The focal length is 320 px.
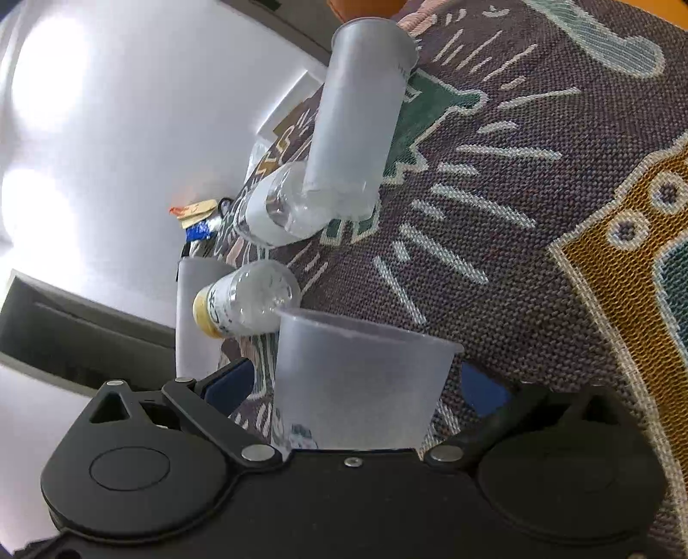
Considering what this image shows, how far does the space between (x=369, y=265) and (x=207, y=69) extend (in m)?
1.632

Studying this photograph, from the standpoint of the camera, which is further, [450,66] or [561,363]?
[450,66]

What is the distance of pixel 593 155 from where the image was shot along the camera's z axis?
116 millimetres

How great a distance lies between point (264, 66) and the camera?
128.8 centimetres

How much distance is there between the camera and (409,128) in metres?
0.234

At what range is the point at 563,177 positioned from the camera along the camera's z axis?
12.9cm

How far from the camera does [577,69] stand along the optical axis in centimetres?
12.8

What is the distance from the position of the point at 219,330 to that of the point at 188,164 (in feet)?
5.680

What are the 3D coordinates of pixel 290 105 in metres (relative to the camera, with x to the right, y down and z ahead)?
(-0.329, -0.937, 1.468)

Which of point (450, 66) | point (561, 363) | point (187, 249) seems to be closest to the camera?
point (561, 363)

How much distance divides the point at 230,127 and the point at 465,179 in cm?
171.7

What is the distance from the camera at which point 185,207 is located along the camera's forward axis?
181.9 cm

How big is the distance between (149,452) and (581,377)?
5.55 inches

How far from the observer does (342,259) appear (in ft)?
0.814

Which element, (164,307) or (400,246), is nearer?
(400,246)

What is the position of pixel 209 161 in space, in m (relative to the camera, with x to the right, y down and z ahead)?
(-0.832, -0.712, 1.634)

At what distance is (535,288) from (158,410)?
15.2cm

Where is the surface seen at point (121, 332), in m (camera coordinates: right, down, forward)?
(-2.011, 0.418, 2.242)

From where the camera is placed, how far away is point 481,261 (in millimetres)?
157

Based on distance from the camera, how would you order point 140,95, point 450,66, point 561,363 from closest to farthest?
point 561,363
point 450,66
point 140,95

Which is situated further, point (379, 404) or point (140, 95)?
point (140, 95)

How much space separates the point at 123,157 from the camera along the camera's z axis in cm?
142.8

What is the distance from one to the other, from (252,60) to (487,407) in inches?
67.49
